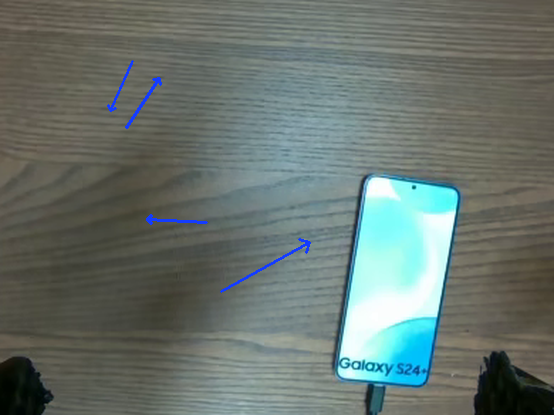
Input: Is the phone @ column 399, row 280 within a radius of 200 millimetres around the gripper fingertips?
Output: no
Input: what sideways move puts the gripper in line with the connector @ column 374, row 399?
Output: Should be 85 millimetres to the right.
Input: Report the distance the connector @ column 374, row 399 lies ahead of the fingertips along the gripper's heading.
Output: The connector @ column 374, row 399 is 189 millimetres ahead.
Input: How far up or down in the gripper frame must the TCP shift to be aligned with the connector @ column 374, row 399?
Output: Shift 210 millimetres down to line up.
